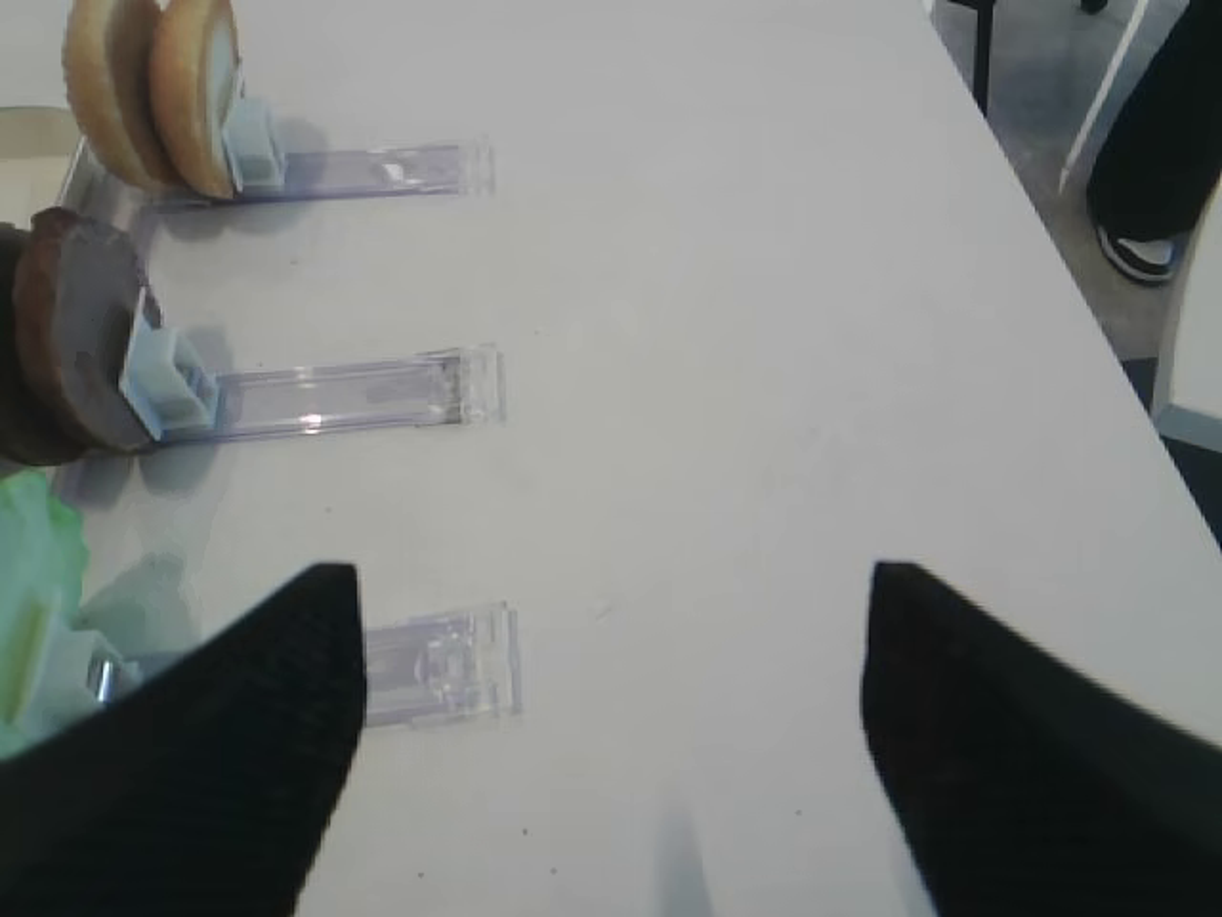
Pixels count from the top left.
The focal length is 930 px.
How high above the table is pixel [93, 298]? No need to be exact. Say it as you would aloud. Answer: seven centimetres
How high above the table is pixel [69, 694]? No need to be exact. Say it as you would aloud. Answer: four centimetres
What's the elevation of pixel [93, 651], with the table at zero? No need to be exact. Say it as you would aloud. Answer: four centimetres
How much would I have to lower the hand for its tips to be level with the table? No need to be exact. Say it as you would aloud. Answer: twenty centimetres
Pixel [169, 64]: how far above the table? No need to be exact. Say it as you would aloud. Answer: eight centimetres
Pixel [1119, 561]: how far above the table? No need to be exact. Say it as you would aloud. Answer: zero centimetres
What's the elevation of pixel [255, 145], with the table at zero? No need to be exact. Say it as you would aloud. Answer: three centimetres
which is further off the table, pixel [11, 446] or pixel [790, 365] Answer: pixel [11, 446]
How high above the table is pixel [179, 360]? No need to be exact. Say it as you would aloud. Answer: three centimetres
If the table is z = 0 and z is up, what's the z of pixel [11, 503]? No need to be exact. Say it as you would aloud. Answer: seven centimetres
